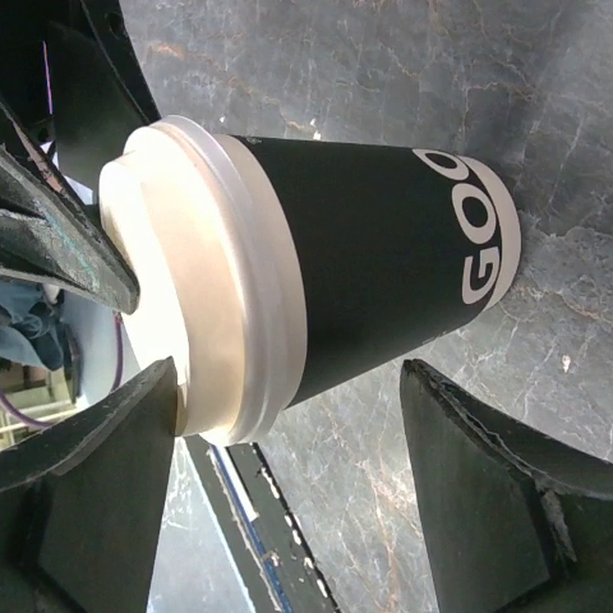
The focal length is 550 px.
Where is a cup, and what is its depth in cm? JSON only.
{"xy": [317, 249], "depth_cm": 13.1}
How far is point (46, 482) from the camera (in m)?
0.070
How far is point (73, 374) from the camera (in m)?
0.939
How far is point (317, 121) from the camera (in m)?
0.275
